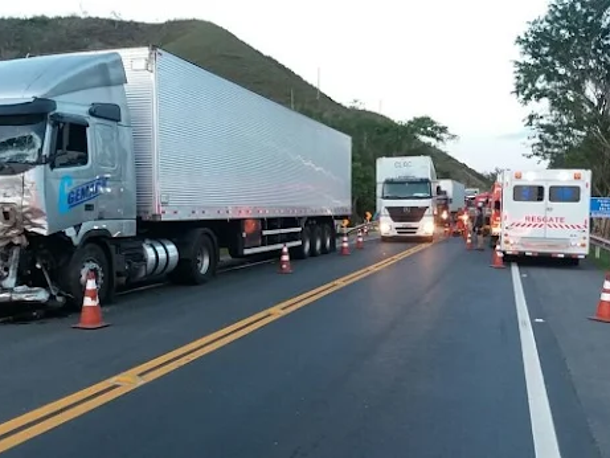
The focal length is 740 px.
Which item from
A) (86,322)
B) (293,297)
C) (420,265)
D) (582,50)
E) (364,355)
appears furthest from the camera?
(582,50)

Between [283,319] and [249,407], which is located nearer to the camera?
[249,407]

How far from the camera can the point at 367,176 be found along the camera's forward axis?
5767 centimetres

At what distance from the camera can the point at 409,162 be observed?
3497 cm

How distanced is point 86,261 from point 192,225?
182 inches

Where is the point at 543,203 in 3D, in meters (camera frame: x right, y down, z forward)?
(6.81, -0.74, 21.45)

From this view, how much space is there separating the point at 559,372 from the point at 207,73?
33.5 feet

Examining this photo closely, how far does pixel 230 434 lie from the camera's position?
5.39 m

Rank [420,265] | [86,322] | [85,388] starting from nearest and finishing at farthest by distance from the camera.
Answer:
[85,388] < [86,322] < [420,265]

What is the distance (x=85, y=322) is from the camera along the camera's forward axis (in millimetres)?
9841

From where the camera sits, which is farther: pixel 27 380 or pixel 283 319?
pixel 283 319

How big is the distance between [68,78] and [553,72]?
1184 inches

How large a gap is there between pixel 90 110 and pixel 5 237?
265 centimetres

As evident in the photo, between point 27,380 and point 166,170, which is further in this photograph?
point 166,170

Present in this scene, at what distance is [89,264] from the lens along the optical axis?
11506mm

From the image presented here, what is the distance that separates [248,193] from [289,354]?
1023 cm

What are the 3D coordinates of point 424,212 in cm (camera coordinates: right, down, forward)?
(515, -72, 3232)

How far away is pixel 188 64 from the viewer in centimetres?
1450

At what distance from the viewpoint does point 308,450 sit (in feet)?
16.7

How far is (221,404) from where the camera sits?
6.17 meters

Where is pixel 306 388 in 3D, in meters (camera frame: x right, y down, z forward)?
(0.01, 1.45, 6.76)

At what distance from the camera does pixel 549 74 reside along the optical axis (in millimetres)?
36532

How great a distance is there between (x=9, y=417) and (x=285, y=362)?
3.00m
